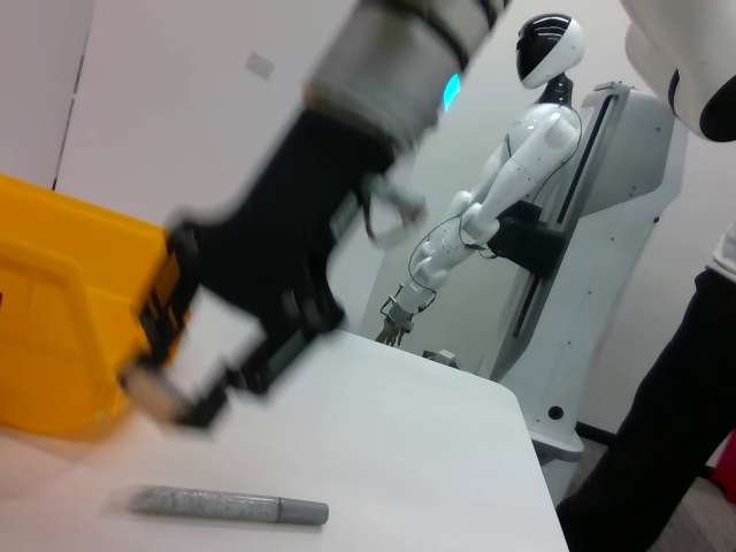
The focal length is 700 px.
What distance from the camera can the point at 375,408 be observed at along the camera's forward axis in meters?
0.647

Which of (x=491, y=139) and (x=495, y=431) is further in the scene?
(x=491, y=139)

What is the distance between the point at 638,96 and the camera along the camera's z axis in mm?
1885

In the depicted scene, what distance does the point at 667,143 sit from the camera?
1910 mm

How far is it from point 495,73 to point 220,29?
6.738ft

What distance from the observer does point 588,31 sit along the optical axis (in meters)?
2.596

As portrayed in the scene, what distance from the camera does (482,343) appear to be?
9.382 feet

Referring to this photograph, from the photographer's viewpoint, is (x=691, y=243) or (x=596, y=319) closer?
(x=596, y=319)

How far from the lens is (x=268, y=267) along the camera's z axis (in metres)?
0.339

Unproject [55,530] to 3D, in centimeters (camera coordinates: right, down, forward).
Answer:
(-15.7, 13.0, 36.6)

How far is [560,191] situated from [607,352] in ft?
3.860

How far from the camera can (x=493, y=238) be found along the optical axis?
1.999m

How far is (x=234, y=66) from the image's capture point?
80.0 centimetres

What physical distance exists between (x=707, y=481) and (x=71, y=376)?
10.350ft

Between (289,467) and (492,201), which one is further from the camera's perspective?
(492,201)

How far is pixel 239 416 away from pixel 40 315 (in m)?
0.186

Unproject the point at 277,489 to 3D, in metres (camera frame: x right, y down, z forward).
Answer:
(-0.055, 0.140, 0.467)
